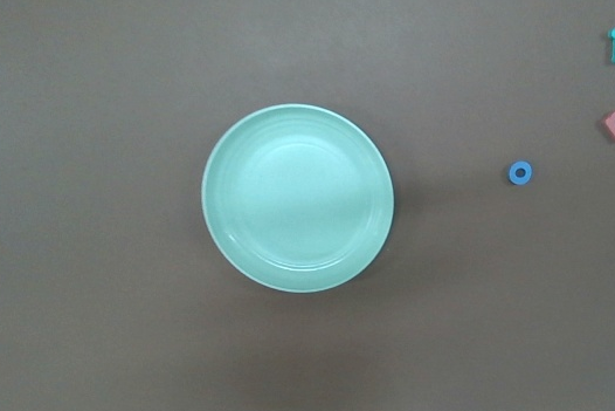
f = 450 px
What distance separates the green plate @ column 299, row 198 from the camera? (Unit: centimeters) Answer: around 48.8 cm
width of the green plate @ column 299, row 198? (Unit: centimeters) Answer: around 19.8 cm
